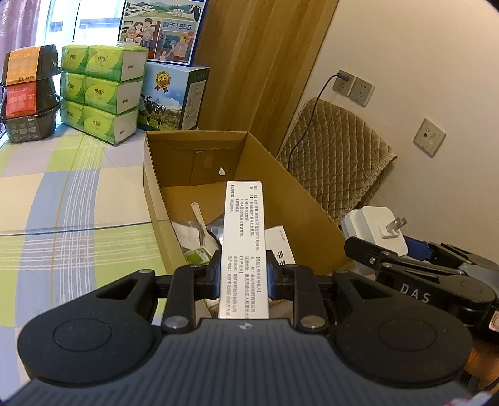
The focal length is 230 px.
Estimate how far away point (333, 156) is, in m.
0.761
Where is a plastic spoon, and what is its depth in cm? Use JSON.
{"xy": [199, 218], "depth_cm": 42.3}
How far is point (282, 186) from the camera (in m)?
0.400
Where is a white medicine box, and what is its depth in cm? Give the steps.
Location: (244, 246)
Endpoints: (222, 249), (265, 249)
Apparent span = 265 - 222 = 43 px
True span ≈ 2.5 cm
Distance from the camera = focal length × true span / apparent span = 230 × 2.5 / 43 = 13.4 cm
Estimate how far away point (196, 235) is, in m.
0.362
